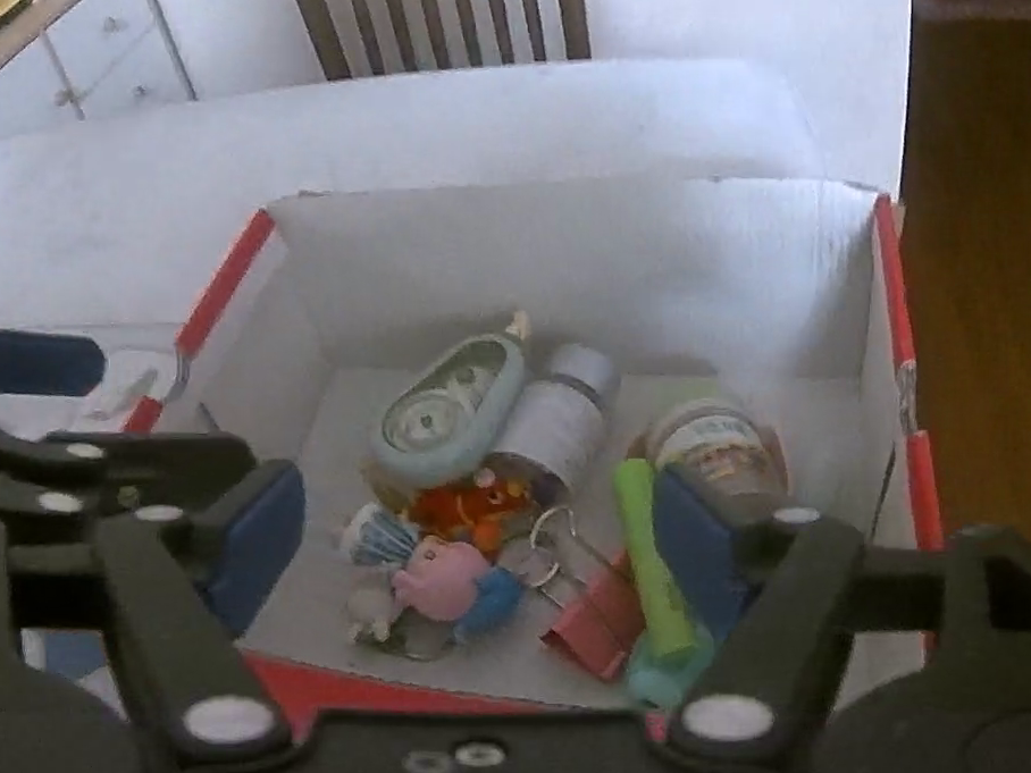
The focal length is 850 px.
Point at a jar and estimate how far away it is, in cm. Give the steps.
Pixel: (554, 435)
Edge pixels: (519, 398), (602, 444)
Apparent size = sqrt((602 - 519)**2 + (444 - 398)**2) = 95 px
Physical size ~ 4.0 cm
Depth = focal length * physical size / apparent size = 850 * 4.0 / 95 = 35.8 cm
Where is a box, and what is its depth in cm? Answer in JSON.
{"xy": [769, 291], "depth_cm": 35.3}
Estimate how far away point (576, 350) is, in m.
0.372
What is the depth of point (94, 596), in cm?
8.3
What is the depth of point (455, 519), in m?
0.334
